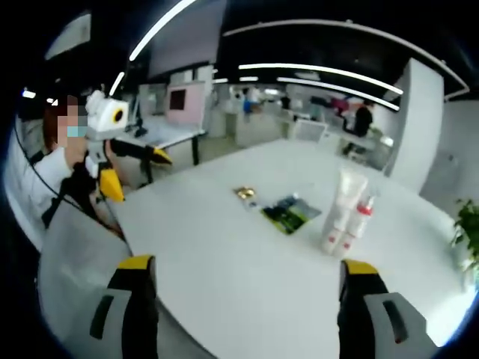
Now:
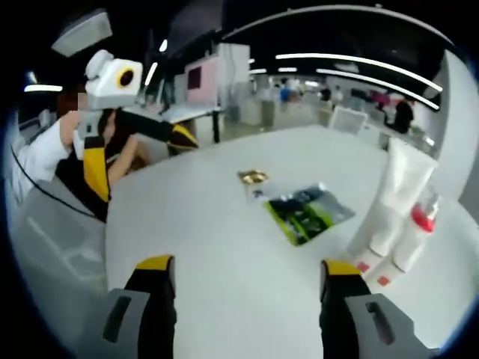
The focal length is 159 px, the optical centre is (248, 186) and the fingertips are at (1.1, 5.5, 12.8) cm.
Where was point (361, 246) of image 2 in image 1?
[329, 228]
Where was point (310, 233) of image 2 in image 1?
[294, 226]
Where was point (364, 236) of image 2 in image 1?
[330, 222]
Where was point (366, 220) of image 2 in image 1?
[329, 214]
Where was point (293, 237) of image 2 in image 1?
[283, 230]
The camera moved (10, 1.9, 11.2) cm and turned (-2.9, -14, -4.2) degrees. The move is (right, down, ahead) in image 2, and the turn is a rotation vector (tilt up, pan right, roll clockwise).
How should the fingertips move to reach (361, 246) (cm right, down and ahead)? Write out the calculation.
Same point in image 1: (329, 228)
Lens distortion: too large to triangulate
Depth ≈ 14.4 cm
Right of the camera ≈ 13.4 cm
Down from the camera ≈ 7.1 cm
From the fingertips = (right, down, depth) - fingertips = (13.4, 7.1, 14.4) - (1.1, 5.5, 12.8) = (12.3, 1.6, 1.6) cm
Between the fingers? no
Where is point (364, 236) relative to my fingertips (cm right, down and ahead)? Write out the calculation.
Same point in image 1: (330, 222)
Lens distortion: too large to triangulate
Depth ≈ 14.7 cm
Right of the camera ≈ 13.9 cm
Down from the camera ≈ 6.0 cm
From the fingertips = (right, down, depth) - fingertips = (13.9, 6.0, 14.7) - (1.1, 5.5, 12.8) = (12.8, 0.5, 1.9) cm
Between the fingers? no
